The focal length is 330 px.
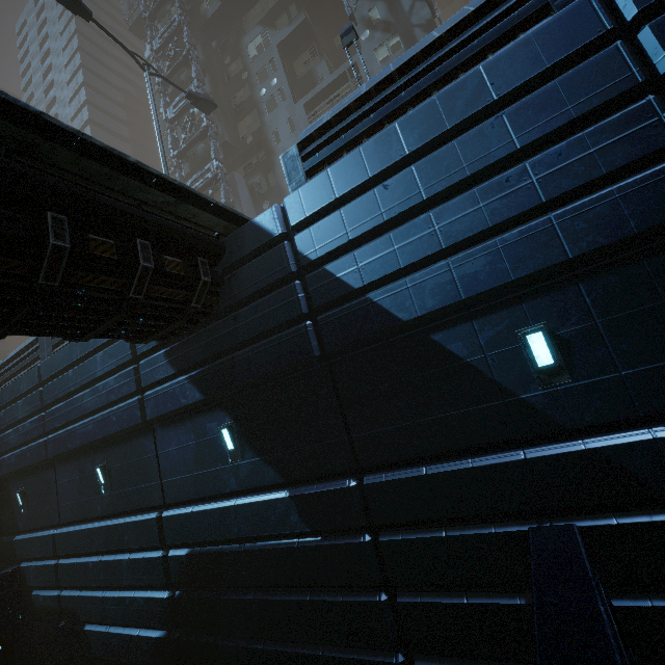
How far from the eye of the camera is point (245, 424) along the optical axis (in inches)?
303

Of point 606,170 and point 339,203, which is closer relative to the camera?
point 606,170

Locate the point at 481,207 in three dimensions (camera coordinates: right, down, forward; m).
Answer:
(2.37, -1.99, 5.28)

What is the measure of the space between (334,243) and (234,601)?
7.98 metres

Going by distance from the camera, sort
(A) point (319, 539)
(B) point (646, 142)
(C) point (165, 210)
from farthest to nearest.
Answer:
(C) point (165, 210) → (A) point (319, 539) → (B) point (646, 142)

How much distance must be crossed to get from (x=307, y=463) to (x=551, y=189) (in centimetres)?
636

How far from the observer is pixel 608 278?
4.62 meters

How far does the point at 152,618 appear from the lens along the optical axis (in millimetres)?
8578

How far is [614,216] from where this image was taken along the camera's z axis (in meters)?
4.46

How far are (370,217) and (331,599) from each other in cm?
712

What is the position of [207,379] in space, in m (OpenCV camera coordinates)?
(-3.05, 1.15, 8.09)

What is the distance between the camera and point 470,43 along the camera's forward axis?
20.4 feet

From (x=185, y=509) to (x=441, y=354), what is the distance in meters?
7.31

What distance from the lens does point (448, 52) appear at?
243 inches

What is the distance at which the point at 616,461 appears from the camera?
4.30 m

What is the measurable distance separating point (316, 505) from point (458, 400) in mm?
3399

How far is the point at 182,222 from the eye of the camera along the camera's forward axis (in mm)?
7488

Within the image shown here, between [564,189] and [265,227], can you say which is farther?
[265,227]

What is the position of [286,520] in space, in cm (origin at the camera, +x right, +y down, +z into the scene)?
(-94, 380, 674)

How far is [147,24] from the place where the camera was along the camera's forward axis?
103 ft

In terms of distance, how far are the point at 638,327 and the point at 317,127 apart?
23.0 feet

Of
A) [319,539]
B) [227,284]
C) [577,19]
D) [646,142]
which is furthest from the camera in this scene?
[227,284]
